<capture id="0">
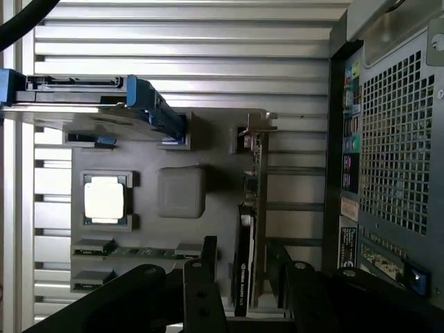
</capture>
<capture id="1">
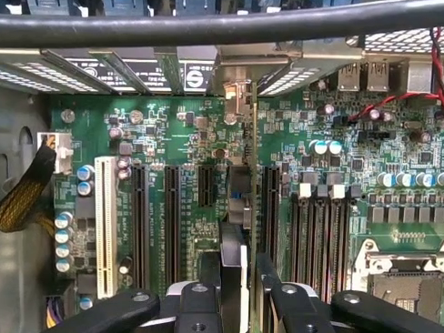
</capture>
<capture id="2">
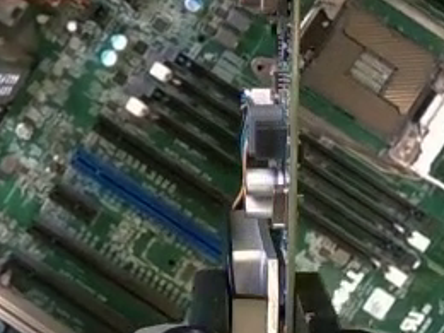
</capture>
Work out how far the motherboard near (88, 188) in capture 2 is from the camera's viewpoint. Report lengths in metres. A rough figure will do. 0.34 m
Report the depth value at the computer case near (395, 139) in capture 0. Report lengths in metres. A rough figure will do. 0.19 m
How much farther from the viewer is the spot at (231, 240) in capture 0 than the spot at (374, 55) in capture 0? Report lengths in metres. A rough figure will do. 0.07 m
